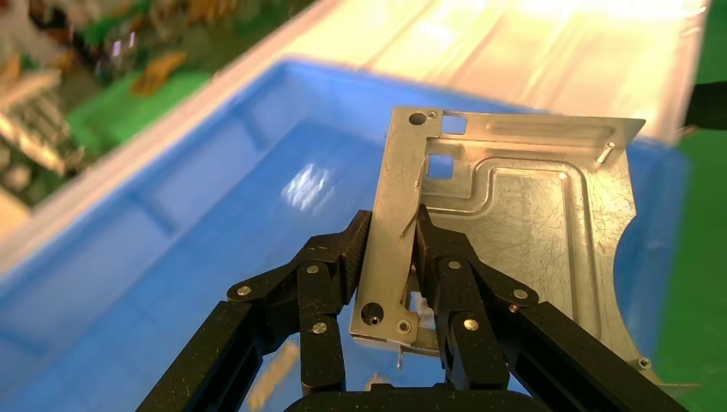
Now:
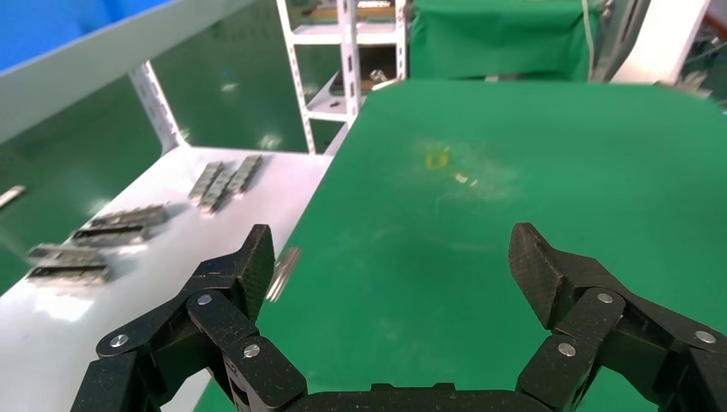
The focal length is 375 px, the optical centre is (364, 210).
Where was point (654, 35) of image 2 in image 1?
out of view
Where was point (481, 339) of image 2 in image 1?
out of view
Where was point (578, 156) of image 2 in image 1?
out of view
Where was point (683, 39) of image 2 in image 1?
out of view
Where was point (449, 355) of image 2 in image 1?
out of view
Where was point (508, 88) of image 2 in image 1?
out of view
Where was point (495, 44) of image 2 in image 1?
out of view
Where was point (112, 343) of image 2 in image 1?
on the gripper
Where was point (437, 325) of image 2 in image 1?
out of view
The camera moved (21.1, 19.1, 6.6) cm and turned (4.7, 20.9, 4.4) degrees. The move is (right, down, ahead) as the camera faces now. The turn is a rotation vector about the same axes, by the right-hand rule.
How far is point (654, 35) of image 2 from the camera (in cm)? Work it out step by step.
In image 1: out of view, so can't triangulate
Estimated depth: about 173.4 cm
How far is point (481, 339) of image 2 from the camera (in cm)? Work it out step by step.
In image 1: out of view, so can't triangulate
Estimated depth: about 35.8 cm
